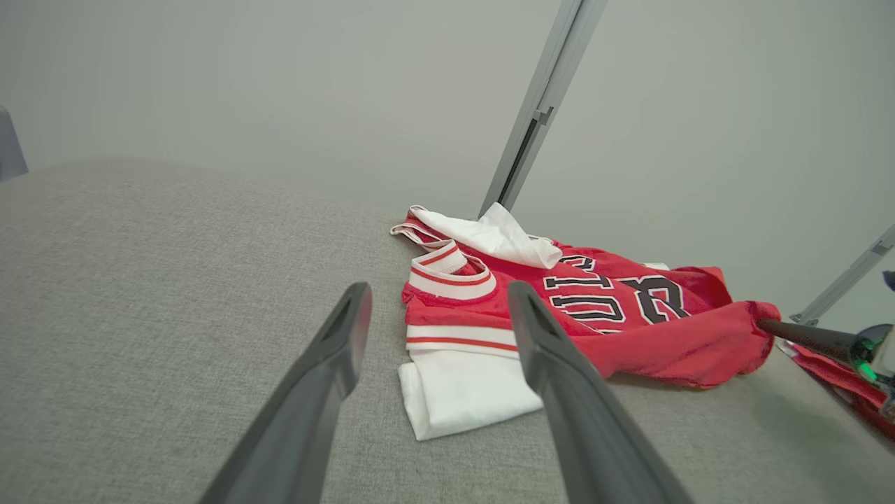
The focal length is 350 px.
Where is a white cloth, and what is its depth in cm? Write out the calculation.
Position in the image: (467, 393)
Opposite edges: (461, 351), (478, 427)
Size in pixels = sqrt((478 - 461)^2 + (427 - 351)^2) = 78 px
Physical size ≈ 4.8 cm
Depth = focal length * physical size / size in pixels = 350 * 4.8 / 78 = 21.5 cm
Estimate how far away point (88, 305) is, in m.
0.19
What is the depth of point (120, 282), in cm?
21.0
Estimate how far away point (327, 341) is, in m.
0.08
